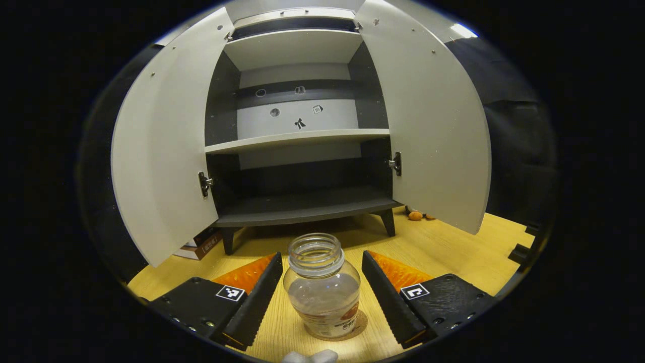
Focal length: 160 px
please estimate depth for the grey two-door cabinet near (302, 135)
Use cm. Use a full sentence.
The z-distance from the camera to the grey two-door cabinet near (302, 135) is 30.4 centimeters.
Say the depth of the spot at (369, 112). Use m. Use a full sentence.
The distance between the lens and the spot at (369, 112) is 0.442 meters.
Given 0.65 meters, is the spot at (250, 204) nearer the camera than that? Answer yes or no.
yes
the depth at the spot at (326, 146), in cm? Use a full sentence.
The camera sees the spot at (326, 146) at a depth of 55.0 centimeters.
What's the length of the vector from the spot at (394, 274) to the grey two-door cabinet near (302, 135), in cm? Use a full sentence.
Measured point to point, the spot at (394, 274) and the grey two-door cabinet near (302, 135) are 29.5 centimeters apart.
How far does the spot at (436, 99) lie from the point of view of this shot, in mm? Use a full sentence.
The spot at (436, 99) sits 172 millimeters from the camera.
